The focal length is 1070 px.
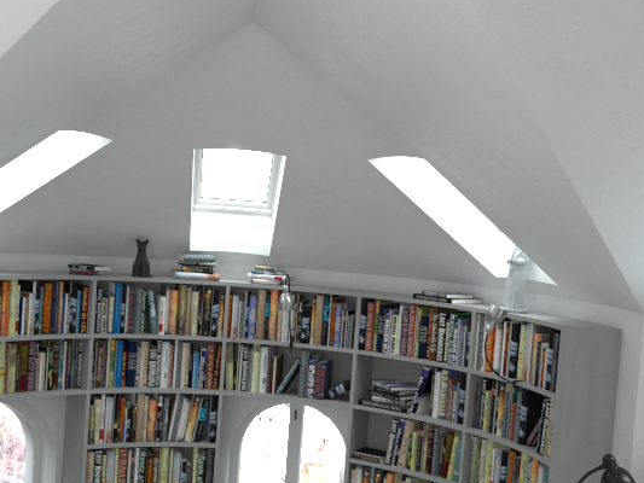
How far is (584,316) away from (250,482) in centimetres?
2582

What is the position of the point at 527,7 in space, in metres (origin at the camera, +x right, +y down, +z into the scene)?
(0.59, -0.67, 3.13)

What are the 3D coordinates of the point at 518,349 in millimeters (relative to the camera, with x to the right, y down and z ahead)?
(1199, 660, 6518)

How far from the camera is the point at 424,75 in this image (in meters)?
4.24

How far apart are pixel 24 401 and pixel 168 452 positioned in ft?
3.45

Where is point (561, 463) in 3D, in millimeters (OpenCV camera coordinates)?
(1336, 1239, 5958)

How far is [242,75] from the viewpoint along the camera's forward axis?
6.01 metres

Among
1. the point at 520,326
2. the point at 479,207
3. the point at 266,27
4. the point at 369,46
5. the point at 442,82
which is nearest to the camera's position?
the point at 442,82

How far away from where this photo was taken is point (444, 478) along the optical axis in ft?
22.9

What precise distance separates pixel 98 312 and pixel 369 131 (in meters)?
2.42

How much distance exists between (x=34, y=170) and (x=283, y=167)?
1540 millimetres

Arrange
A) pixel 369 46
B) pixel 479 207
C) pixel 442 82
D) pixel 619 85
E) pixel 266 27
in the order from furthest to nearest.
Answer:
pixel 479 207 → pixel 266 27 → pixel 369 46 → pixel 442 82 → pixel 619 85

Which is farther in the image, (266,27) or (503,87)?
(266,27)

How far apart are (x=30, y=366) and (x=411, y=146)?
296 centimetres

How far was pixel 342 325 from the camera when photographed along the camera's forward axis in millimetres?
7406

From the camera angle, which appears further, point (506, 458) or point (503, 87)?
point (506, 458)

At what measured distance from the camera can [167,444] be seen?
7.45 metres

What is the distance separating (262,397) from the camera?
7.52 m

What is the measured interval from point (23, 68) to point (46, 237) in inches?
135

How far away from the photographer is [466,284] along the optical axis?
7.28 metres

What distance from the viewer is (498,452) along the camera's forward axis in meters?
6.70

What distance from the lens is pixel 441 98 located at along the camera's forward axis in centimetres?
439
